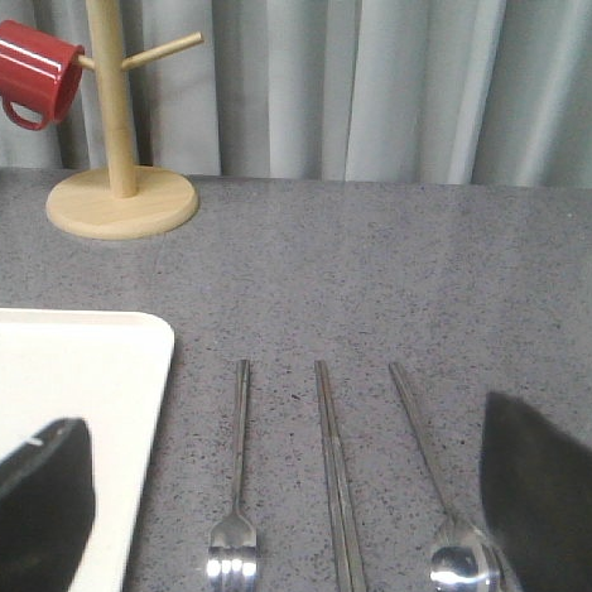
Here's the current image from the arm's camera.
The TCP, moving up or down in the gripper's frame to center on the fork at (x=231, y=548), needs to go 0.17 meters down.
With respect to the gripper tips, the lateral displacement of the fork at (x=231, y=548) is 0.03 meters to the left.
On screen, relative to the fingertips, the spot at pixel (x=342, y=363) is higher.
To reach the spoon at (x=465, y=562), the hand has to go right.
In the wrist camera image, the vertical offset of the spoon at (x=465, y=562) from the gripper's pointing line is 0.18 meters down.
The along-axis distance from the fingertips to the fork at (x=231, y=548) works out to 0.16 meters.
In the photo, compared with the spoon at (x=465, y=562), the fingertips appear higher.
